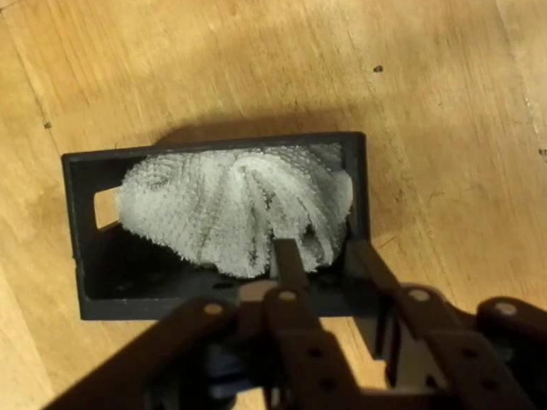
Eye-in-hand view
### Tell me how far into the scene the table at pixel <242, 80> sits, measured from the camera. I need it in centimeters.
Roughly 34.5 centimeters

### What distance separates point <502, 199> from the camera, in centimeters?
Roughly 34.5 centimeters

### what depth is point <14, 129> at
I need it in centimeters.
Roughly 36.2 centimeters

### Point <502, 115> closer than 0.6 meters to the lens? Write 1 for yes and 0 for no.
1

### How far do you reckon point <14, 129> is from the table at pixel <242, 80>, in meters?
Roughly 0.172 meters

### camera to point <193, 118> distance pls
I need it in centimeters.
Roughly 35.1 centimeters

